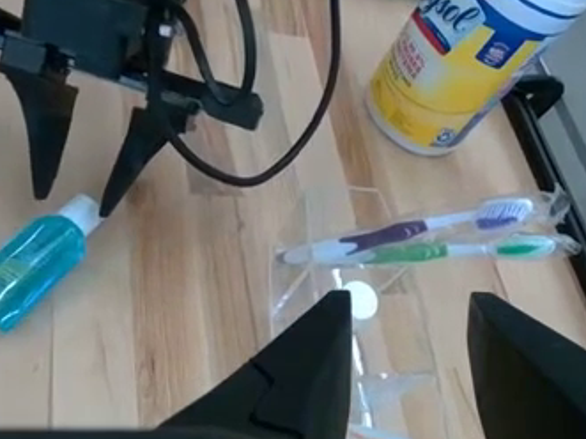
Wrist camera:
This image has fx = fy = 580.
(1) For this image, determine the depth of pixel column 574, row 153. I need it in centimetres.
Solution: ~218.3 centimetres
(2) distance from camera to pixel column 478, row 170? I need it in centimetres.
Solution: ~55.2 centimetres
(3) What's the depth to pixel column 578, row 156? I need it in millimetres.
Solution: ~2179 millimetres
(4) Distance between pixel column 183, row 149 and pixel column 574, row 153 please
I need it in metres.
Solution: ~2.201 metres
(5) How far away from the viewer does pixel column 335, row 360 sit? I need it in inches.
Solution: ~3.1 inches
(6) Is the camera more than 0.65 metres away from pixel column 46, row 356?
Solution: no
